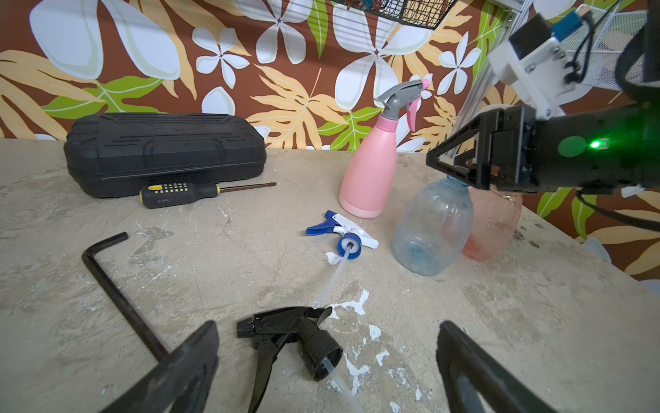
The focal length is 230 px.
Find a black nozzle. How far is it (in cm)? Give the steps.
Location: (319, 346)
Opposite edges: (302, 353), (330, 336)
Apparent span = sqrt((330 - 302)^2 + (353 - 336)^2) = 33 px
True span ≈ 2.7 cm
Distance = focal length * true span / apparent span = 230 * 2.7 / 33 = 18.8 cm
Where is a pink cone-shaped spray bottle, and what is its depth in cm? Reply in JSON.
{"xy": [365, 191], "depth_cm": 37.2}
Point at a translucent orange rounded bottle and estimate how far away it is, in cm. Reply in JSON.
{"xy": [498, 207], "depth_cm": 33.0}
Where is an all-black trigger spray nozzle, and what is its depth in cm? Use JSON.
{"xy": [278, 327], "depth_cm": 20.9}
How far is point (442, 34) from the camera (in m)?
0.58
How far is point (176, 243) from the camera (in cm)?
27.7
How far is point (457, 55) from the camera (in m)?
0.63
